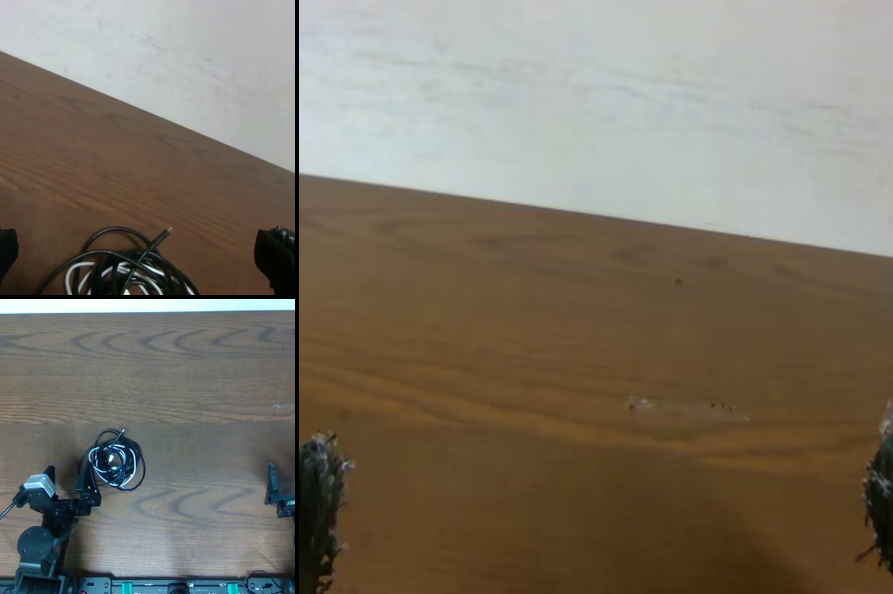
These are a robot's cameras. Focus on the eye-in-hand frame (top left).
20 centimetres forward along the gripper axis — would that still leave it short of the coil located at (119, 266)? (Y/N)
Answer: N
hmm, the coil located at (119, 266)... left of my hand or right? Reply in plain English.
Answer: In the photo, the coil located at (119, 266) is found to the left of the gripper.
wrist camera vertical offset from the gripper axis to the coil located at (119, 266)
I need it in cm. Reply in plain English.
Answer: On the wrist cam picture, the coil located at (119, 266) is away from where the fingers aim, vertically, by 14.2 centimetres down.
